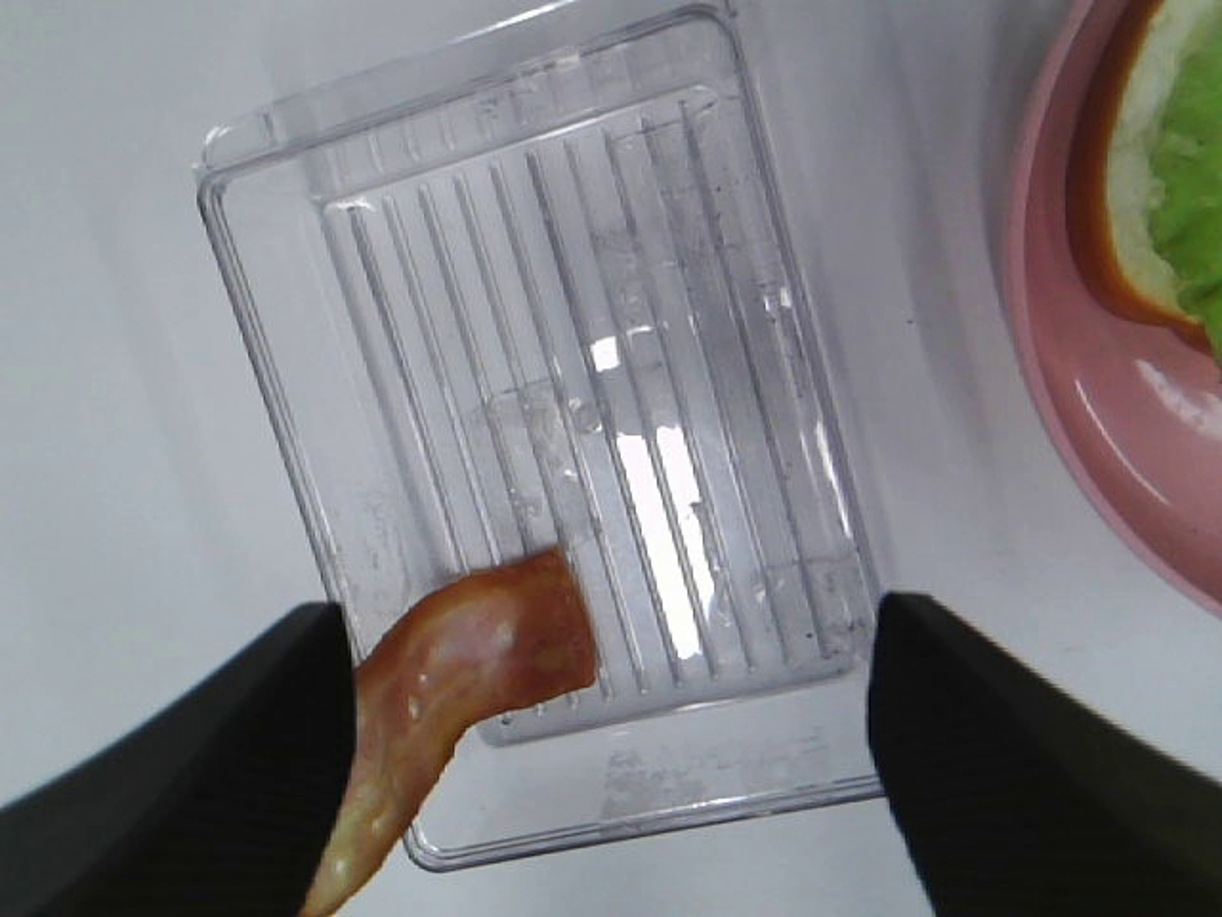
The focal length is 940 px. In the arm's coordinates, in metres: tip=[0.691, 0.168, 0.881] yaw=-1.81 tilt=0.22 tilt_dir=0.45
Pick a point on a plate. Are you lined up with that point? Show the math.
Plate: pixel (1127, 396)
Spot straight below the gripper: (674, 427)
Gap right in the picture ≈ 0.117 m
Gap up in the picture ≈ 0.014 m
Picture right, in the arm's axes = (cos(yaw), sin(yaw)) = (cos(-1.81), sin(-1.81)) = (-0.237, -0.972)
Picture up, in the arm's axes = (-sin(yaw), cos(yaw)) = (0.972, -0.237)
Move = gap right · picture right + gap up · picture up = 0.117 · (-0.237, -0.972) + 0.014 · (0.972, -0.237) = (-0.014, -0.117) m
Goal = tip + move = (0.691, 0.168) + (-0.014, -0.117) = (0.677, 0.051) m
Length of the move = √((-0.014)² + (-0.117)²) = 0.118 m
Lined up (within 0.02 m)? 0.118 ≥ 0.02, so no
